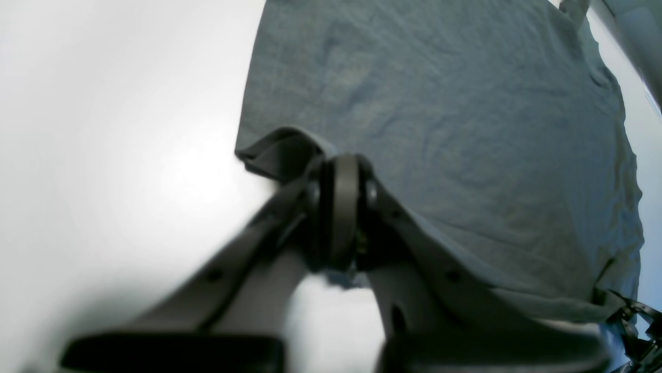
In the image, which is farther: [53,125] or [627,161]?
[627,161]

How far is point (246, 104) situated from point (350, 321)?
0.508 ft

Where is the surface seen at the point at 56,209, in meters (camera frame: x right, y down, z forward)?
(-0.128, 0.009, 0.127)

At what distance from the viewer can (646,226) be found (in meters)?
0.514

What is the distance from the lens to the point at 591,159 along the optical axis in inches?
16.47

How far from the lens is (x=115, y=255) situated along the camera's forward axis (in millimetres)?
134

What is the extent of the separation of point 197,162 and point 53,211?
0.065 m

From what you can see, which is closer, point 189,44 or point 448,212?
point 189,44

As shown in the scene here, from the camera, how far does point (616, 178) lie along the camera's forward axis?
467mm

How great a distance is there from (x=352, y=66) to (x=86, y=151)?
166mm

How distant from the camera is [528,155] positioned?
1.043 ft

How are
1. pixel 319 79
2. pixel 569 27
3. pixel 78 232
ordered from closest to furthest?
pixel 78 232 → pixel 319 79 → pixel 569 27

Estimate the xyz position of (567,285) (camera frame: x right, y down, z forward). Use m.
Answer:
(0.261, 0.108, 0.314)

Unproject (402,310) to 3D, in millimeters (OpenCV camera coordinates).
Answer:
(18, 32, 75)

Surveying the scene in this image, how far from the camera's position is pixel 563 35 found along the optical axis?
15.92 inches

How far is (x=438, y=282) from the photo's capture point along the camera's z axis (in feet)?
0.204

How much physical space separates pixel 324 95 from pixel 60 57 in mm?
139

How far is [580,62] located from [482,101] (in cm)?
30.3

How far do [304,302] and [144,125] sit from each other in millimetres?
136

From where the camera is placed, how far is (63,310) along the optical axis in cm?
12.3

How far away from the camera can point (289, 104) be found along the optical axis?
0.178m

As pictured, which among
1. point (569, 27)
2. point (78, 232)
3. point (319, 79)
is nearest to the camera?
point (78, 232)

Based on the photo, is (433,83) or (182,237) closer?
(182,237)
